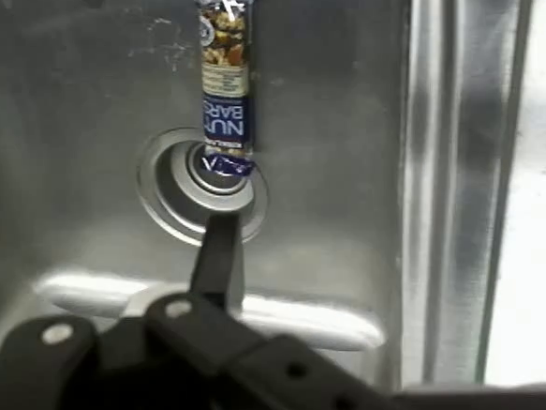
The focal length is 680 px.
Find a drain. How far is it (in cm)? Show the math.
Position in the image: (189, 192)
Endpoints: (142, 154), (258, 229)
Size in pixels = √((258 − 142)² + (229 − 154)²) = 138 px
True size ≈ 11.4 cm
Distance from the camera = focal length × true size / size in pixels = 680 × 11.4 / 138 = 56.2 cm
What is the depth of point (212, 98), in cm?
48.4
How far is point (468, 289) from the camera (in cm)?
37.3
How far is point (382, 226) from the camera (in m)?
0.526
